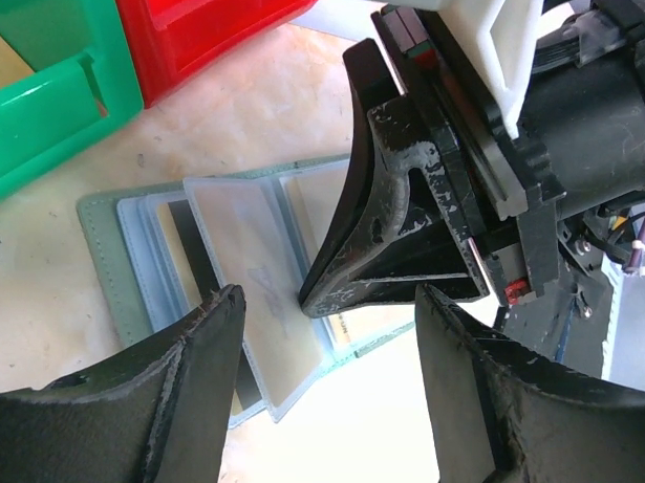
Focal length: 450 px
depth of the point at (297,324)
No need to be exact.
Approximately 20 cm.
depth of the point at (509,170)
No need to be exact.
Approximately 10 cm.
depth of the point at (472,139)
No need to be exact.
Approximately 11 cm.
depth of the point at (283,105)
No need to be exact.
Approximately 24 cm.
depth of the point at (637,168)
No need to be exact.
Approximately 13 cm.
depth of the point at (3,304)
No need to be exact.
Approximately 15 cm.
